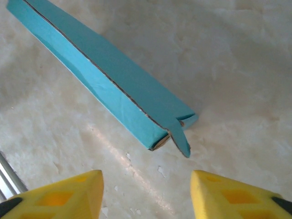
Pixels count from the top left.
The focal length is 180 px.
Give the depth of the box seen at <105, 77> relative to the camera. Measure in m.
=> 0.126 m
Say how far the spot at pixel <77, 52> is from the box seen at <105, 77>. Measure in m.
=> 0.032 m
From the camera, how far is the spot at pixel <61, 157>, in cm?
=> 30.7 cm
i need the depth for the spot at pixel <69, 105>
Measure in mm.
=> 305 mm
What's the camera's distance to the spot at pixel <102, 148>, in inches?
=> 11.1 in
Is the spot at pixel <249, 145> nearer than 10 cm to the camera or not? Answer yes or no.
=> no
